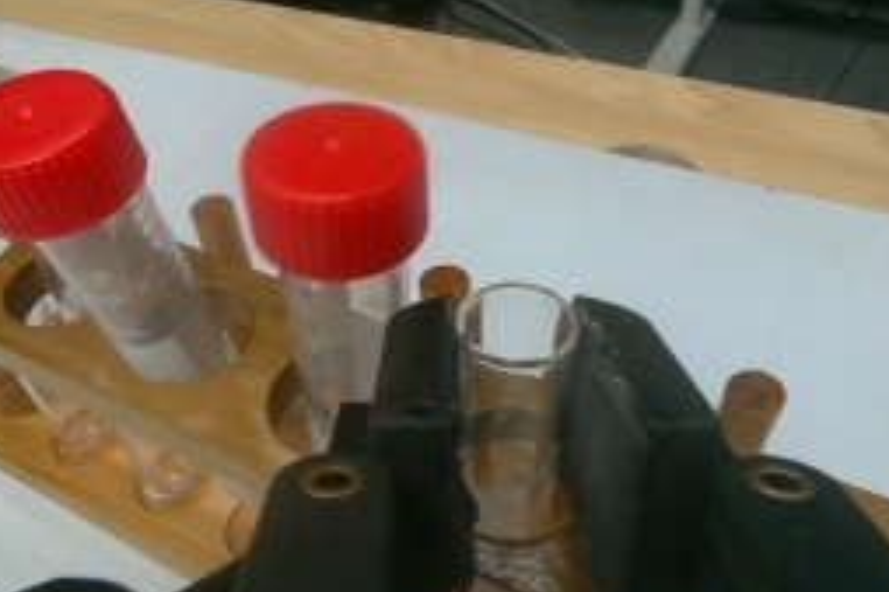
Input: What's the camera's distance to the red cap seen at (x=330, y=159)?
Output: 3.2 in.
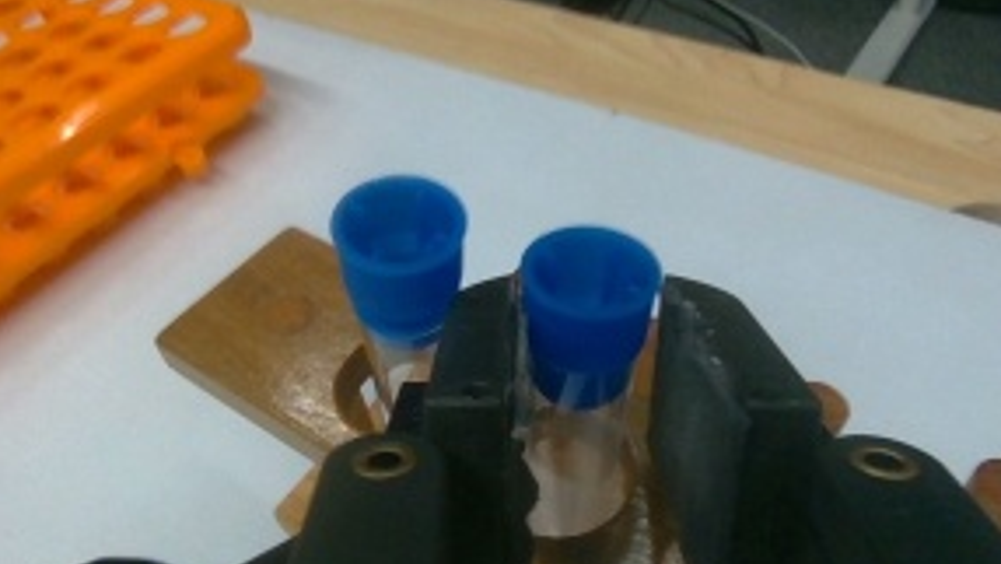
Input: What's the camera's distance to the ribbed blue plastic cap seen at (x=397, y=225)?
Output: 3.7 in.
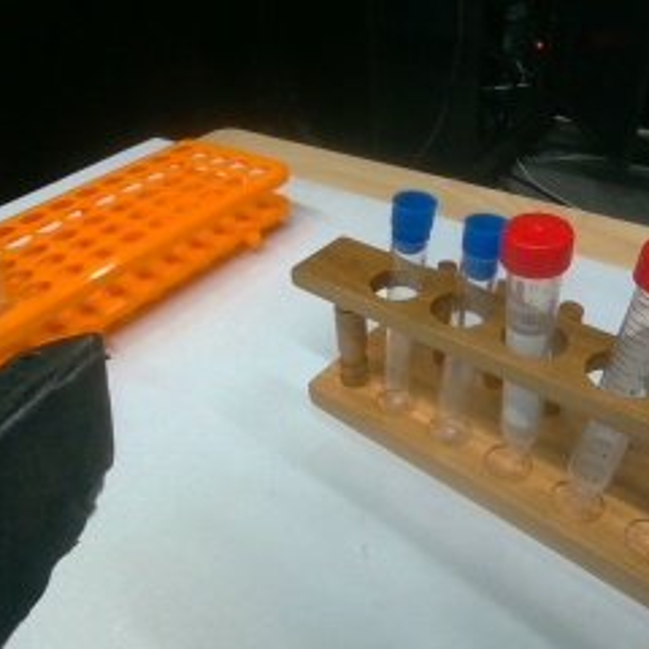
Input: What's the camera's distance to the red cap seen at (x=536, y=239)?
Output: 6.7 in.
